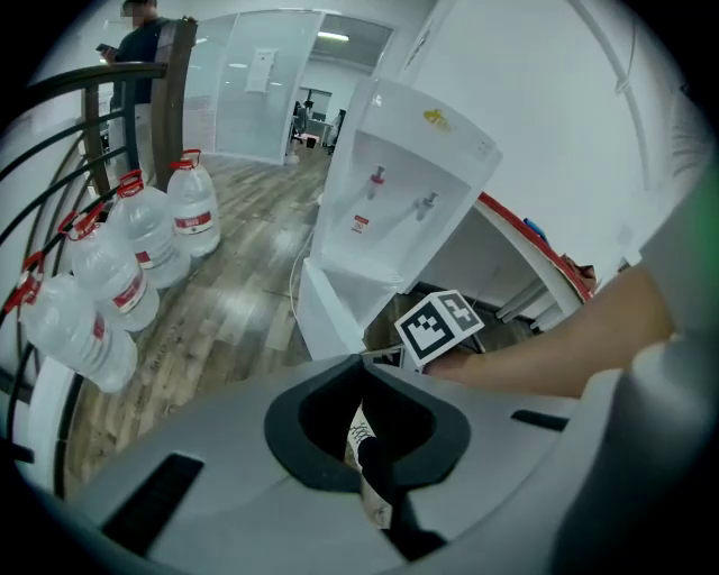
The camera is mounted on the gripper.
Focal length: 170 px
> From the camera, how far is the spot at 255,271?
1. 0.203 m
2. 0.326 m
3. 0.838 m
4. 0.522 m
3. 0.838 m
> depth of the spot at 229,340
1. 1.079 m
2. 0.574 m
2. 0.574 m
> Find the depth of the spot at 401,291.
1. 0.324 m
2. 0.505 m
2. 0.505 m
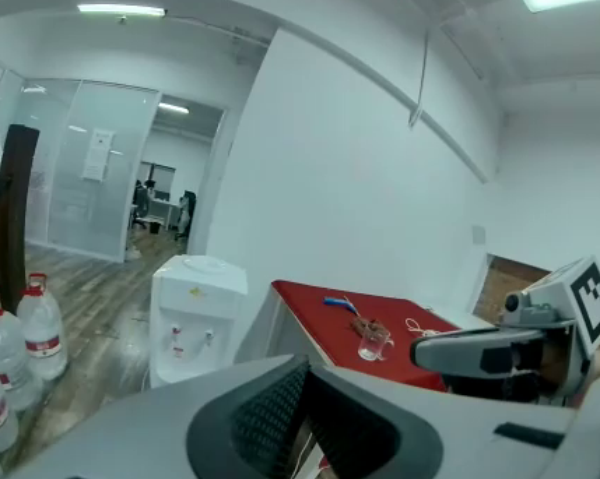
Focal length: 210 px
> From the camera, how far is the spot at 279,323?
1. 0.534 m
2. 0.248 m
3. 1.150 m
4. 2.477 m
3. 1.150 m
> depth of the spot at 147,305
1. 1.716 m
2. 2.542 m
1. 1.716 m
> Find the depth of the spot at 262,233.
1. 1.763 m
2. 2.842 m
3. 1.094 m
3. 1.094 m
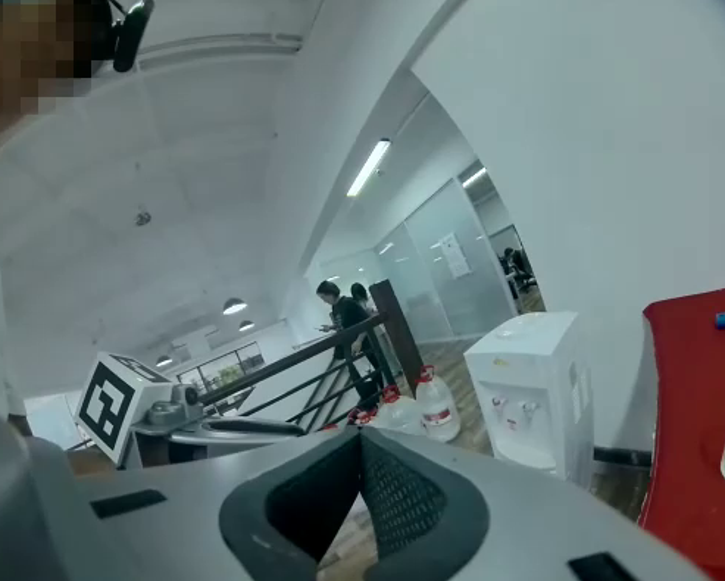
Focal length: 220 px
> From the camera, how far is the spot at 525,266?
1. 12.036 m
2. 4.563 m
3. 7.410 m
2. 4.563 m
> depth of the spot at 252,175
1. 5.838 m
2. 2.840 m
2. 2.840 m
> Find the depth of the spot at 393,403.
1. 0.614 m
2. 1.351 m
2. 1.351 m
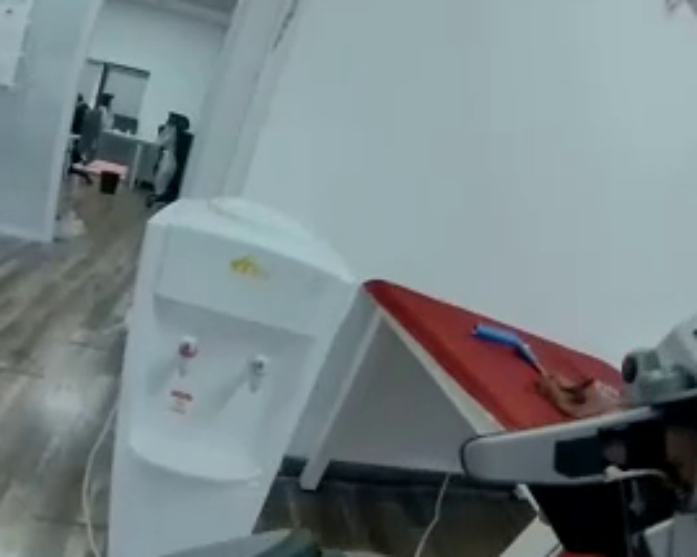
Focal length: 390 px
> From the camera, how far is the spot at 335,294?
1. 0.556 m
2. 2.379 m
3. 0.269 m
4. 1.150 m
1. 0.556 m
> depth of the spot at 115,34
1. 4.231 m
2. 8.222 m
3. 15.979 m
1. 4.231 m
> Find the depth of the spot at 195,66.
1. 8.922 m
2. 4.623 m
2. 4.623 m
